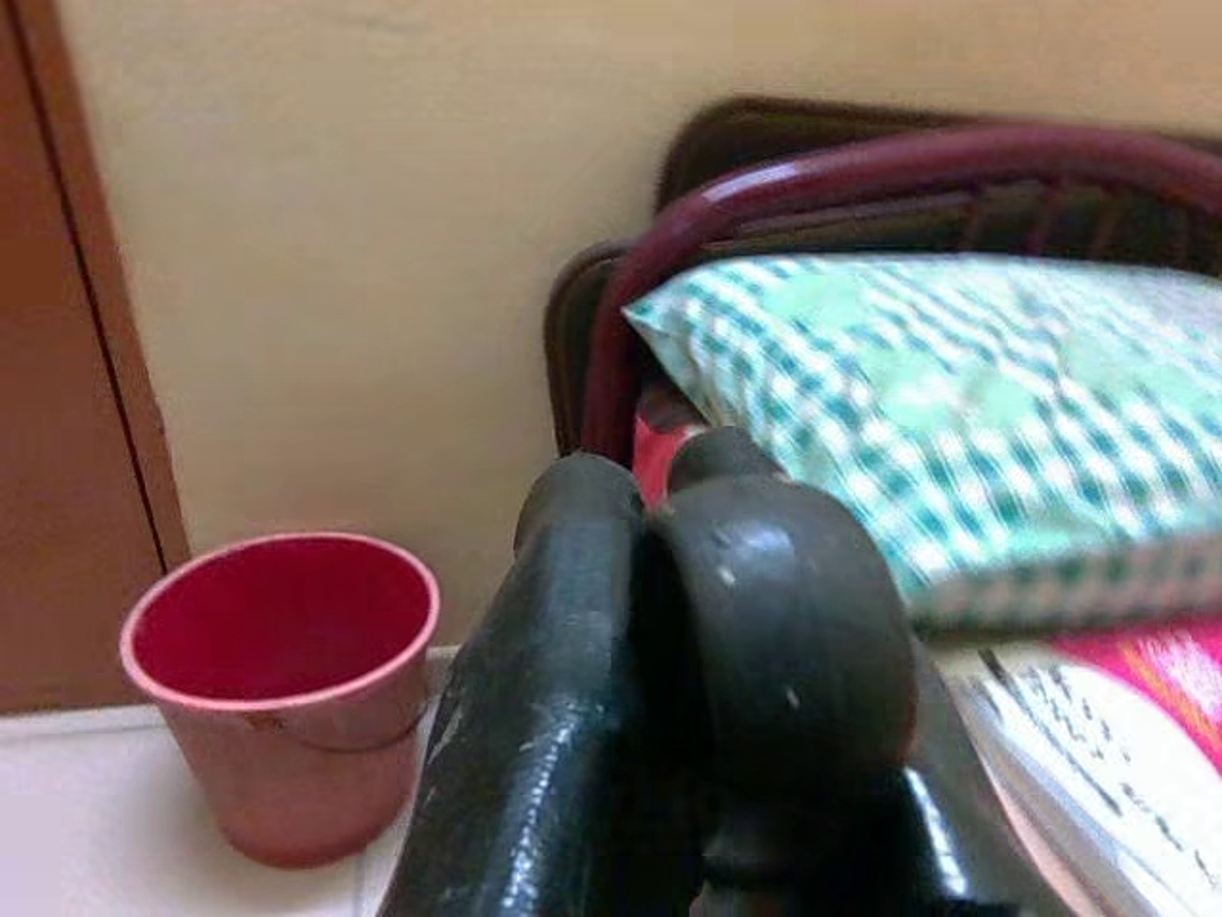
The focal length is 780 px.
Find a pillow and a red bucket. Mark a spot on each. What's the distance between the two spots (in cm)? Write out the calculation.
Pillow: pixel (1012, 415), depth: about 43.0 cm
Red bucket: pixel (277, 648), depth: about 91.8 cm
Offset across the image: about 67.1 cm
Depth offset = 91.8 - 43.0 = 48.8 cm
Straight-line distance = sqrt(offset across the image^2 + depth offset^2) = sqrt(67.1^2 + 48.8^2) = 83.0 cm
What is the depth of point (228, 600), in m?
0.868
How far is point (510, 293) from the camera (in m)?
0.803
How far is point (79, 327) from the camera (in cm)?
75.6
